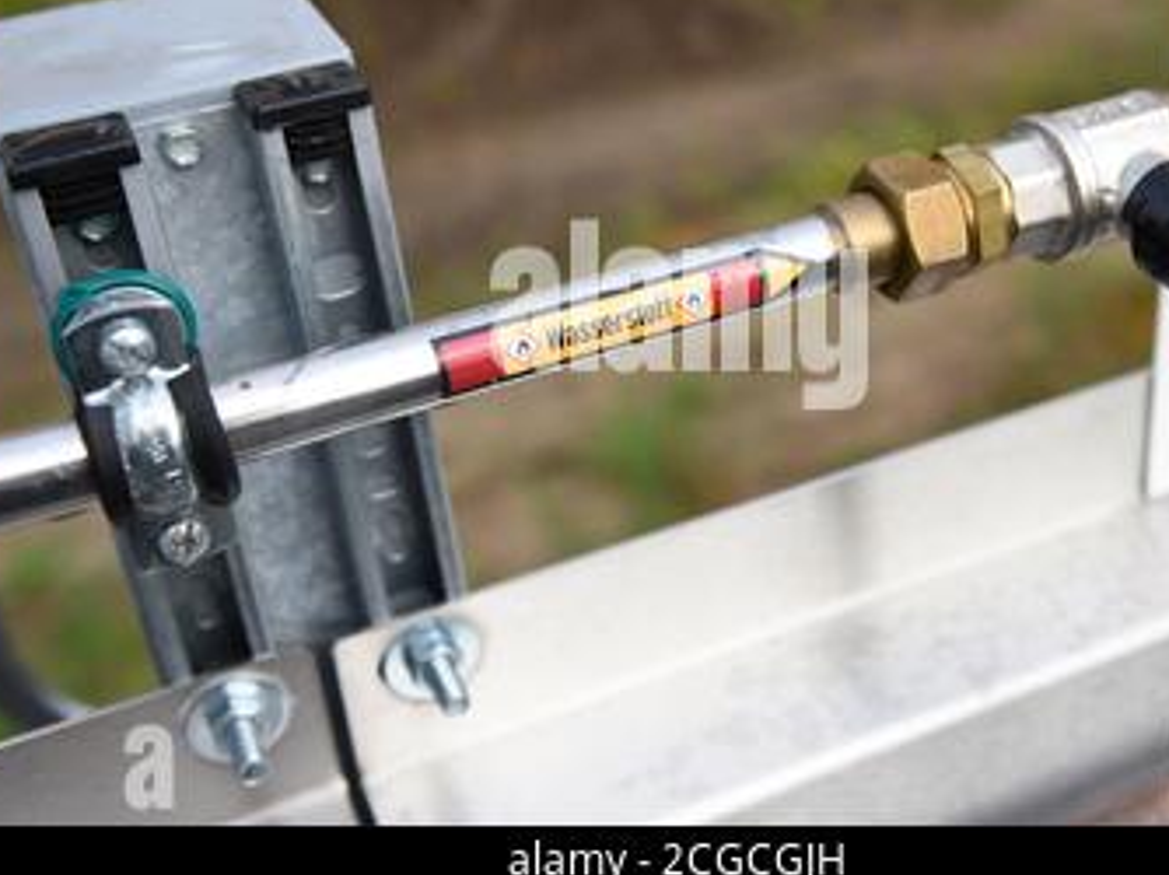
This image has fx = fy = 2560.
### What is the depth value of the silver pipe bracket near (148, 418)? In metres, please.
The estimated depth of the silver pipe bracket near (148, 418) from the camera is 0.533 m.

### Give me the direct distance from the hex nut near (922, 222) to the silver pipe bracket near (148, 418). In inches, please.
Between the hex nut near (922, 222) and the silver pipe bracket near (148, 418), the distance is 7.4 in.

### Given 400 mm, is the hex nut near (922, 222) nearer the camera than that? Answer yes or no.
No

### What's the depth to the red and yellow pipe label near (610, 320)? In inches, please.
The camera is separated from the red and yellow pipe label near (610, 320) by 22.6 in.

